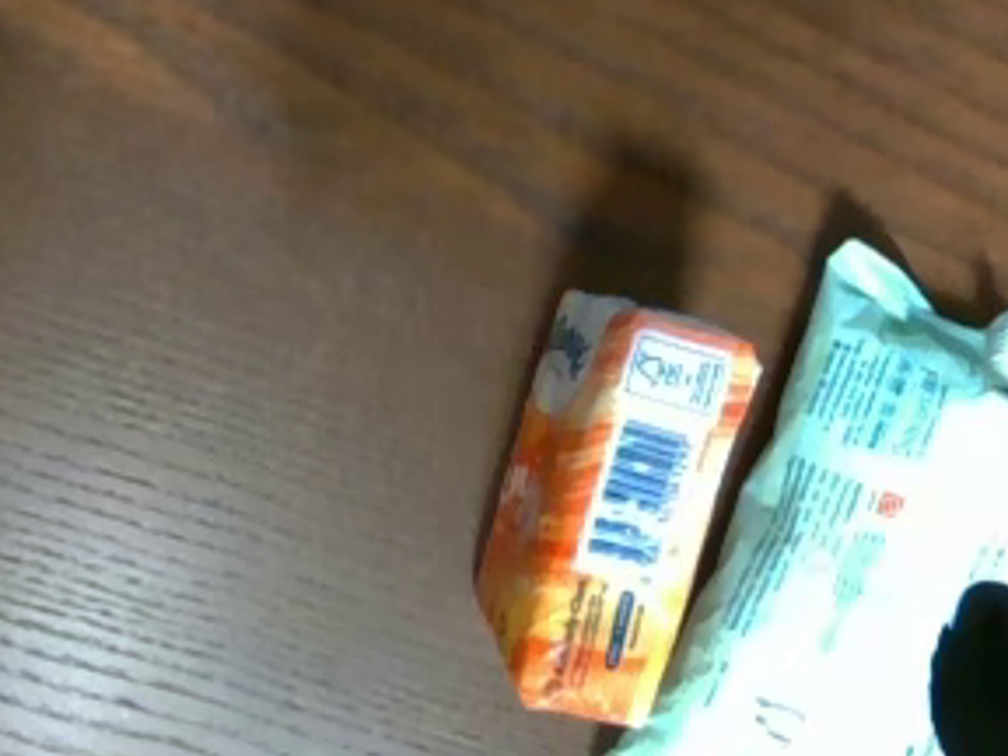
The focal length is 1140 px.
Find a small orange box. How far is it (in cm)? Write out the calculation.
Location: (642, 383)
Opposite edges: (542, 707), (665, 317)
Apparent size = √((665 − 542)² + (707 − 317)²) = 409 px
Physical size ≈ 7.4 cm
Depth = focal length × physical size ÷ apparent size = 1140 × 7.4 ÷ 409 = 20.6 cm
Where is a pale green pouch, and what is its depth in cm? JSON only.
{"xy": [946, 477], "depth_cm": 23.4}
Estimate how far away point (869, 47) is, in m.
0.26
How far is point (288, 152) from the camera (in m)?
0.25
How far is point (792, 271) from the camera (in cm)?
26.0
